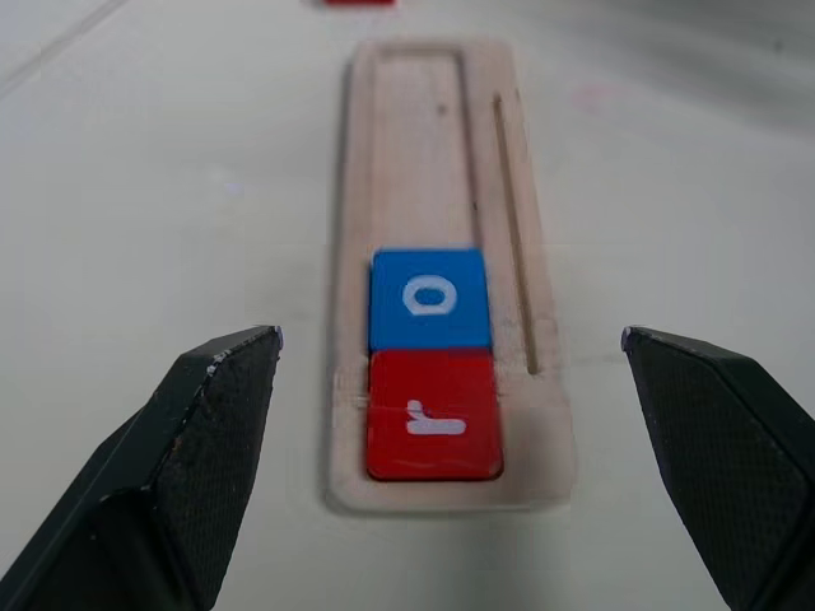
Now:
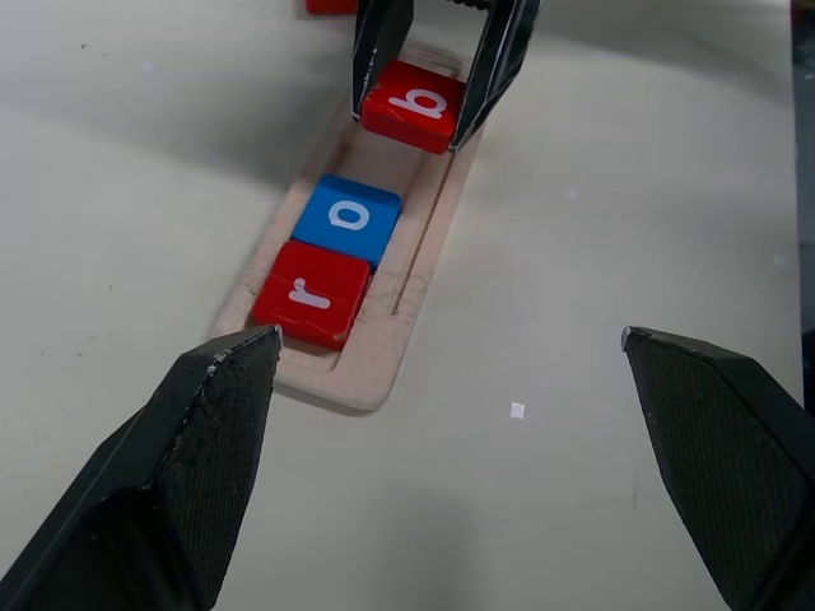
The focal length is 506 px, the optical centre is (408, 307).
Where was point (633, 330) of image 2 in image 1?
on the gripper
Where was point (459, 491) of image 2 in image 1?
hidden
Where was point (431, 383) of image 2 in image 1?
hidden
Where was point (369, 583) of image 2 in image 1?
out of view
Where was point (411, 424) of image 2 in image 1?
hidden
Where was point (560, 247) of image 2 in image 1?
out of view
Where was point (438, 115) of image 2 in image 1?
moved
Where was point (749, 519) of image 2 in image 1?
on the gripper
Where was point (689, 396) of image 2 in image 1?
on the gripper
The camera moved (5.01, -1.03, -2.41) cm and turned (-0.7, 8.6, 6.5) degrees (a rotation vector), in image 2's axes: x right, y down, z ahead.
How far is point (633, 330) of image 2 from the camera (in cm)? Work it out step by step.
In image 1: it moves with the camera, so can't triangulate
Depth by eye ≈ 9.8 cm
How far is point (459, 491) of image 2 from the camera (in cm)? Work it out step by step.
In image 1: hidden, so can't triangulate
Depth by eye ≈ 14.4 cm
